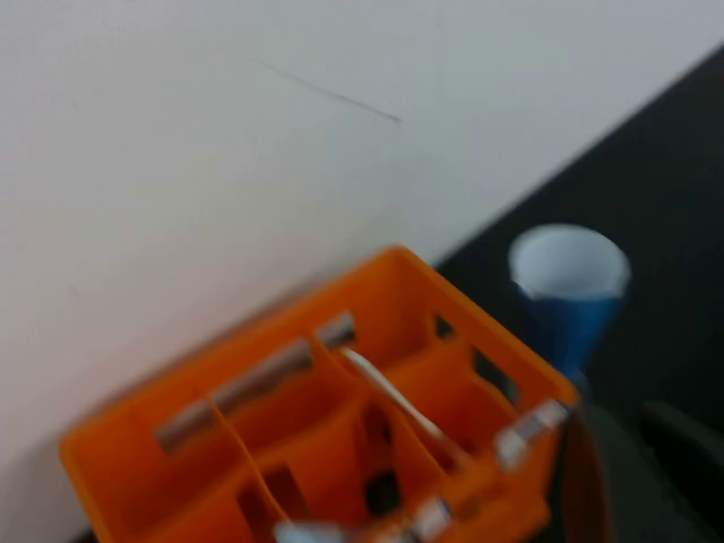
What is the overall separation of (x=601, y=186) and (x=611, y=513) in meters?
0.626

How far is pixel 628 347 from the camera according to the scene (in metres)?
0.528

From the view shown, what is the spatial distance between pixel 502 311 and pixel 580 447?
1.543 feet

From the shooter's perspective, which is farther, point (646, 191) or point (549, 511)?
point (646, 191)

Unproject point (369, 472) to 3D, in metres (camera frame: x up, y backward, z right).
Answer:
(-0.125, -0.445, 0.008)

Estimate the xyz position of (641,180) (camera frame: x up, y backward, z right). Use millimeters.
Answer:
(96, -658, 272)

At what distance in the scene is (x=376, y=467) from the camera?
1.460 ft

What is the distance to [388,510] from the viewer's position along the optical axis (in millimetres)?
435

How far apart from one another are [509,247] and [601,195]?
0.366ft

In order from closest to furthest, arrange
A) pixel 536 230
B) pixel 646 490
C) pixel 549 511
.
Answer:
1. pixel 646 490
2. pixel 549 511
3. pixel 536 230

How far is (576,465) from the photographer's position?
0.108 m

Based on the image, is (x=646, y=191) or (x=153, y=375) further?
(x=646, y=191)

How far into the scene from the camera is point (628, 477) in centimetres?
8.5

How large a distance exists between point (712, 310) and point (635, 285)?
0.195ft

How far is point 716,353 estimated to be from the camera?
0.516m

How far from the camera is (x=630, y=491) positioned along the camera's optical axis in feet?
0.271

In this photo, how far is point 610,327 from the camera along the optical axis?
21.38 inches
